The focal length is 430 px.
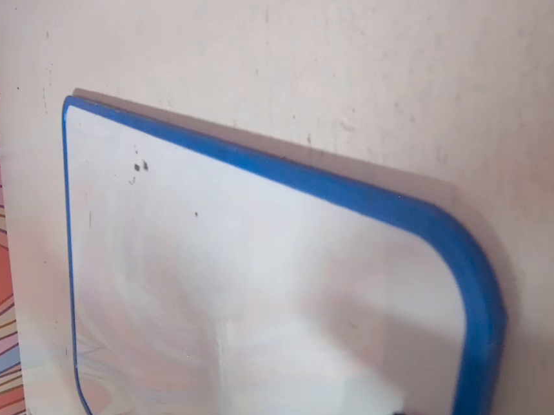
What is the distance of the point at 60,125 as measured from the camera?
0.34 m

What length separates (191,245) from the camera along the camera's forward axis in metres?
0.17

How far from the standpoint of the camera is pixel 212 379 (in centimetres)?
17.4

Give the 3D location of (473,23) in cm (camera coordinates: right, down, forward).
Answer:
(3.6, -3.2, 7.7)

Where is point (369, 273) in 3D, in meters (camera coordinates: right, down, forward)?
(0.022, 0.015, 0.103)

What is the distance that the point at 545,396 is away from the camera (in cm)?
7.7

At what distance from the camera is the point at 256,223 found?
134mm

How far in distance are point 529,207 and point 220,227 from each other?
0.331ft

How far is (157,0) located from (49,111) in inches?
8.76

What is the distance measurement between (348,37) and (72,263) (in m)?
0.32

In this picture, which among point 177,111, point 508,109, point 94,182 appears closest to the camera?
point 508,109

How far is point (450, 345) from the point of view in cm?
8.9

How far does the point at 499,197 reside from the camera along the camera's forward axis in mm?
78

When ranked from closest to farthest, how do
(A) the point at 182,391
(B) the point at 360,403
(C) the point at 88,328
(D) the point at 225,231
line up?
(B) the point at 360,403, (D) the point at 225,231, (A) the point at 182,391, (C) the point at 88,328

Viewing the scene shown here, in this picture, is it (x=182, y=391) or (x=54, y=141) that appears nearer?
(x=182, y=391)

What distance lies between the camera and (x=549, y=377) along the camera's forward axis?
76 millimetres

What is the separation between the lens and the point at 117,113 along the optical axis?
22.6 centimetres

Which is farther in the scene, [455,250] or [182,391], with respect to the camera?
[182,391]

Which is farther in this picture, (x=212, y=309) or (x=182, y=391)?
(x=182, y=391)

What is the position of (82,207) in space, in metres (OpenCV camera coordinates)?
(-0.131, 0.000, 0.307)

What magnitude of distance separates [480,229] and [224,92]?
0.09 meters
